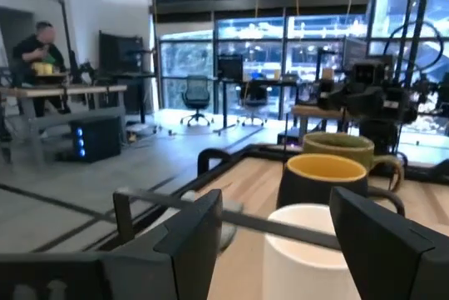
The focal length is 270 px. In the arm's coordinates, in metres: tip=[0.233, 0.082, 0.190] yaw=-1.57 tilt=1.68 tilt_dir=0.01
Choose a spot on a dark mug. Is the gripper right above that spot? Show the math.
Dark mug: at (313, 167)
Going straight down, the gripper lands: below the picture
Error right in the picture ≈ 0.069 m
Error up in the picture ≈ 0.223 m
Picture right, in the arm's axes = (cos(yaw), sin(yaw)) = (cos(-1.57), sin(-1.57)) = (0.001, -1.000)
Picture up, in the arm's axes = (-sin(yaw), cos(yaw)) = (1.000, 0.001)
Move = error right × picture right + error up × picture up = 0.069 × (0.001, -1.000) + 0.223 × (1.000, 0.001) = (0.223, -0.069) m
New position = tip + move = (0.233, 0.082) + (0.223, -0.069) = (0.456, 0.013) m
Distance to move = √(0.223² + (-0.069)²) = 0.233 m
Lined up (within 0.02 m)? 0.233 ≥ 0.02, so no
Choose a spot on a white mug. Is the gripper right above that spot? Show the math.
White mug: at (306, 272)
Going straight down, the gripper lands: below the picture
Error right in the picture ≈ 0.031 m
Error up in the picture ≈ 0.059 m
Picture right, in the arm's axes = (cos(yaw), sin(yaw)) = (cos(-1.57), sin(-1.57)) = (0.001, -1.000)
Picture up, in the arm's axes = (-sin(yaw), cos(yaw)) = (1.000, 0.001)
Move = error right × picture right + error up × picture up = 0.031 × (0.001, -1.000) + 0.059 × (1.000, 0.001) = (0.059, -0.031) m
New position = tip + move = (0.233, 0.082) + (0.059, -0.031) = (0.292, 0.051) m
Distance to move = √(0.059² + (-0.031)²) = 0.067 m
Lined up (within 0.02 m)? 0.067 ≥ 0.02, so no
